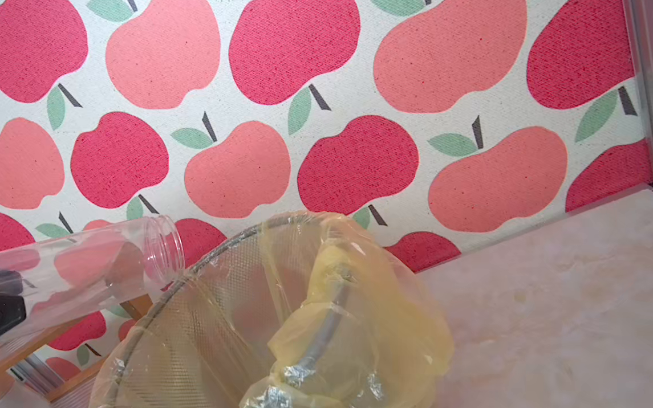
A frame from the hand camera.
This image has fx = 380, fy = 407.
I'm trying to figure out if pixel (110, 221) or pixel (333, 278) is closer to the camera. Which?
pixel (333, 278)
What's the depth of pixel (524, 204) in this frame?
66.0 centimeters
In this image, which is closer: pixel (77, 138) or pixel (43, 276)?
pixel (43, 276)
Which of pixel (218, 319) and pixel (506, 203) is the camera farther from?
pixel (506, 203)
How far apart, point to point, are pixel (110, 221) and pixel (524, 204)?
69.5 centimeters
